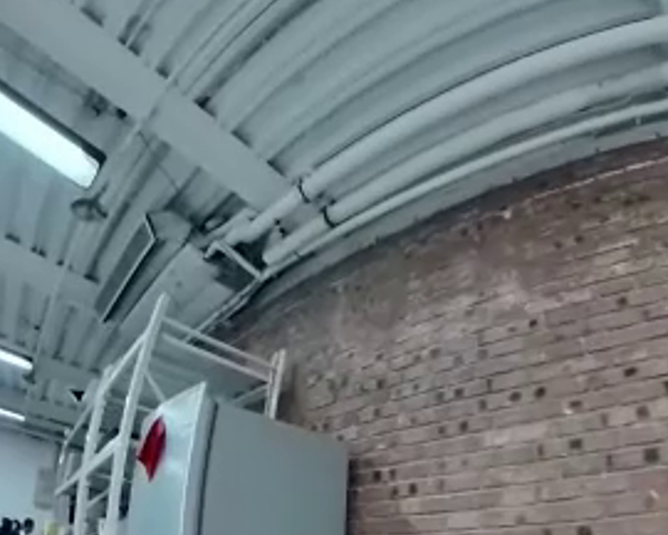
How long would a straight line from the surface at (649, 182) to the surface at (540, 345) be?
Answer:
714 mm
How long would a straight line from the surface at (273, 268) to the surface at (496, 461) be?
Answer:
1628 mm
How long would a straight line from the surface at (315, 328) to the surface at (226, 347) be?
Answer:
425 mm
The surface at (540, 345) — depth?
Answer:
964 mm
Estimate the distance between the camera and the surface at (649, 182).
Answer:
1023 mm
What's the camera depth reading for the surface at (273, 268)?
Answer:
2221 mm
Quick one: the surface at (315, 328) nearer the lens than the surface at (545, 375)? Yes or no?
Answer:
No
